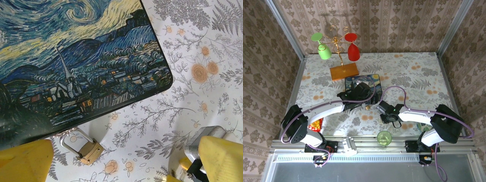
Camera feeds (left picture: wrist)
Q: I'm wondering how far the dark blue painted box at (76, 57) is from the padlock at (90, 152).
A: 0.113 m.
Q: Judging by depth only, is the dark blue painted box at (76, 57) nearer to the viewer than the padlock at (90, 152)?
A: Yes.
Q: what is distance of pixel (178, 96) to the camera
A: 0.265 m.
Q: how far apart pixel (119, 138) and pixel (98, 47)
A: 0.136 m.
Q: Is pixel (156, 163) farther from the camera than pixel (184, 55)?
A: No.
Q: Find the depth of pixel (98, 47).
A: 0.141 m.
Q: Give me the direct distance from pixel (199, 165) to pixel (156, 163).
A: 0.106 m.
